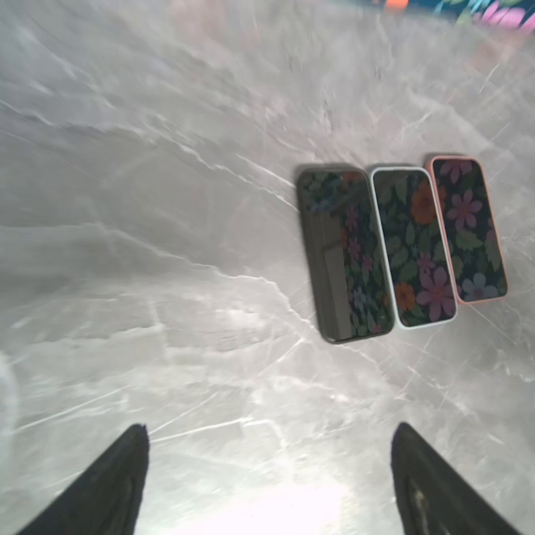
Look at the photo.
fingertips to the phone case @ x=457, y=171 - 13.8 in
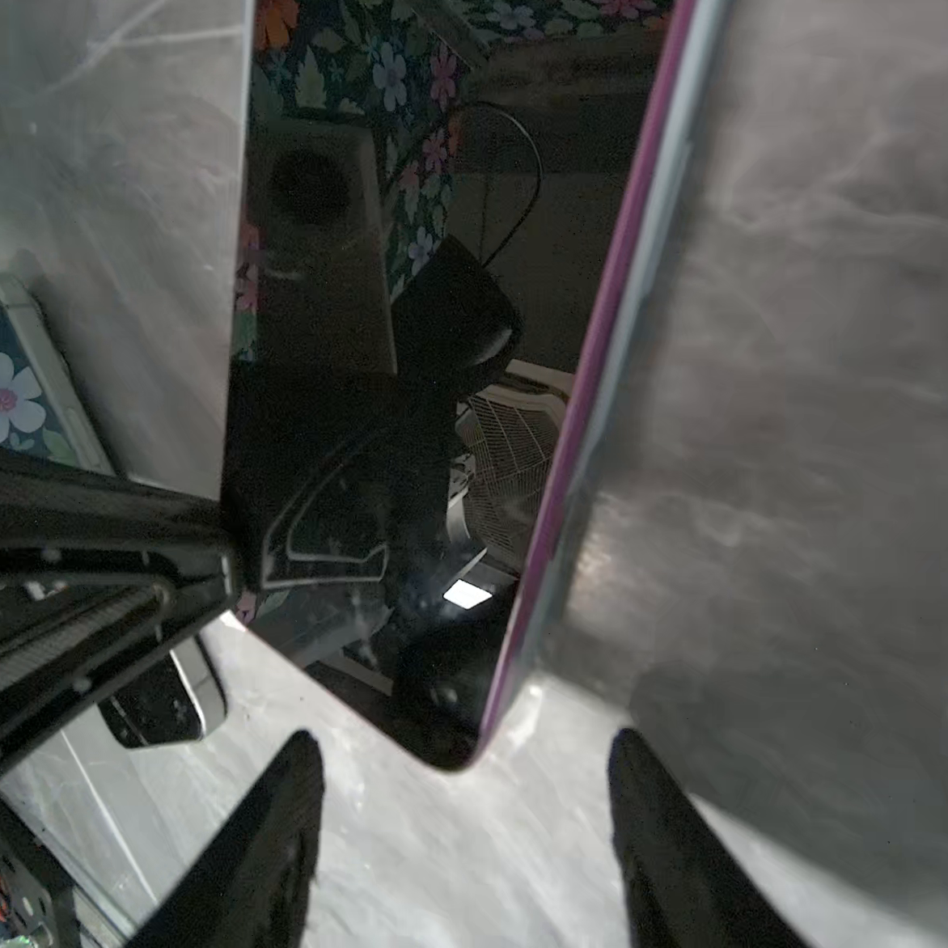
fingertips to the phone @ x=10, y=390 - 6.7 in
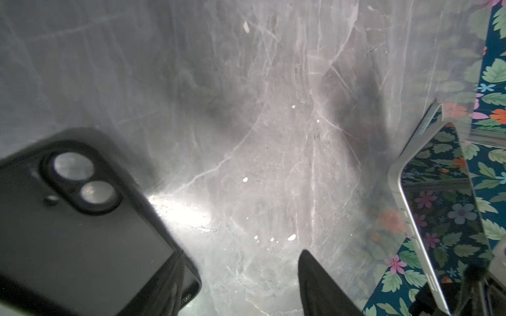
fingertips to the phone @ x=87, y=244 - 3.7 in
